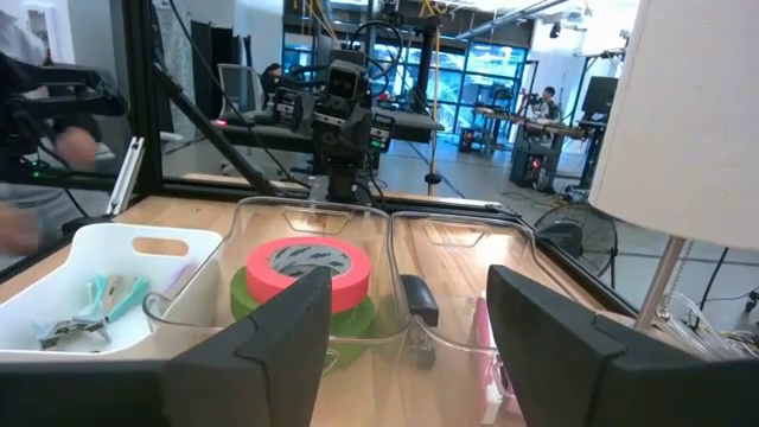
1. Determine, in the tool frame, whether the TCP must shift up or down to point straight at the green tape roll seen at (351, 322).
It's down in the gripper's frame.
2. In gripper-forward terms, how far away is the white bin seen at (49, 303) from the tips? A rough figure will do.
19 cm or so.
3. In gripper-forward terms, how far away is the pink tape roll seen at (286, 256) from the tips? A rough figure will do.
26 cm or so.
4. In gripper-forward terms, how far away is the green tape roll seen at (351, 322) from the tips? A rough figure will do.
21 cm or so.
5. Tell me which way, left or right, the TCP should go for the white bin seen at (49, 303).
Left, I think.
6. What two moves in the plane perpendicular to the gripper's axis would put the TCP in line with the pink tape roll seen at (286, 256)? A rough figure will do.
Go 10 cm left and 12 cm down.
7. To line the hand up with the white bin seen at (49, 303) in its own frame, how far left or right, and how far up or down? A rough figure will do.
You'd move 30 cm left and 13 cm down.
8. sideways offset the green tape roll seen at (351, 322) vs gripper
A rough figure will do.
Maybe 3 cm left.
